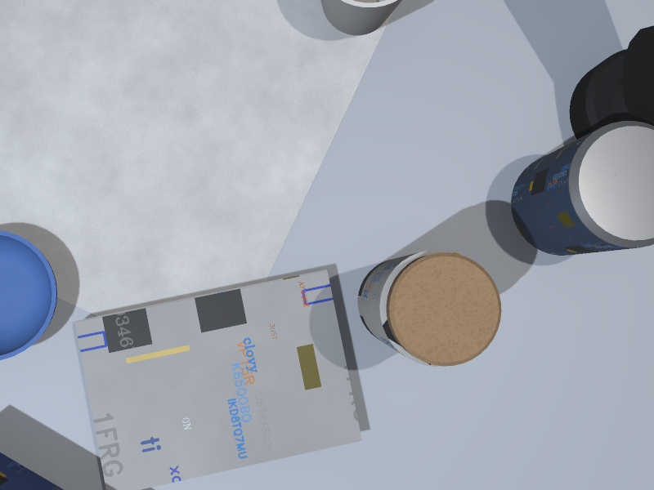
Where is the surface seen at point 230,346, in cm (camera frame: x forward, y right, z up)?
(45.5, -6.6, -6.9)

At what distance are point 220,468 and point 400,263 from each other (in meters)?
0.20

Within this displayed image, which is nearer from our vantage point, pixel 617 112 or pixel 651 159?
pixel 651 159

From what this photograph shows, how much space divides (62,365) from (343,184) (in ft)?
0.77

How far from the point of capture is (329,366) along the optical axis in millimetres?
458

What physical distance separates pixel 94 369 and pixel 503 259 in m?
0.30

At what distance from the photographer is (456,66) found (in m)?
0.49

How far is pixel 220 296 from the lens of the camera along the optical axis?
0.46m

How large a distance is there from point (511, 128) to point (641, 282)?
0.487 ft

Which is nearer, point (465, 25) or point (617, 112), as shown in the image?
point (617, 112)

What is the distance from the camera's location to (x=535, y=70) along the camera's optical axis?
0.50 m

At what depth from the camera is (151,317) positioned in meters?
0.45

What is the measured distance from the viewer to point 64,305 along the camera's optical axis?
18.43 inches

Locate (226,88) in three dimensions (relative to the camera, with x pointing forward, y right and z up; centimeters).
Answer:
(48.3, -7.2, 11.3)

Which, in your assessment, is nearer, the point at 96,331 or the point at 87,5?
the point at 96,331

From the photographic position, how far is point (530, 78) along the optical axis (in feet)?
1.62

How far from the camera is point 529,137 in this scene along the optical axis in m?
0.49
